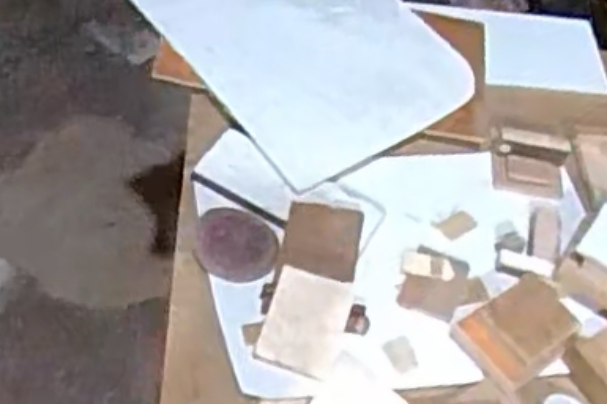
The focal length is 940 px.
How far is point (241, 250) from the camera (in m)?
0.916
